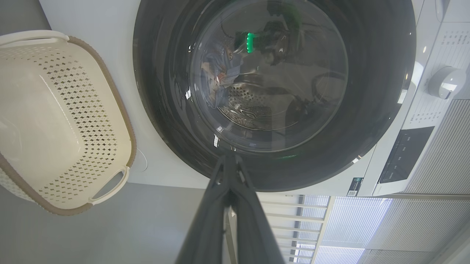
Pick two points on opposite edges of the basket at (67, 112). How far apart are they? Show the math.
Actual span ≈ 28.9 cm
Opposite edges: (67, 36), (67, 215)
Span in pixels = 215 - 36 = 179 px
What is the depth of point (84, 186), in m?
0.347
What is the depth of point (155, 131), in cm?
42.4
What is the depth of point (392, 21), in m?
0.231
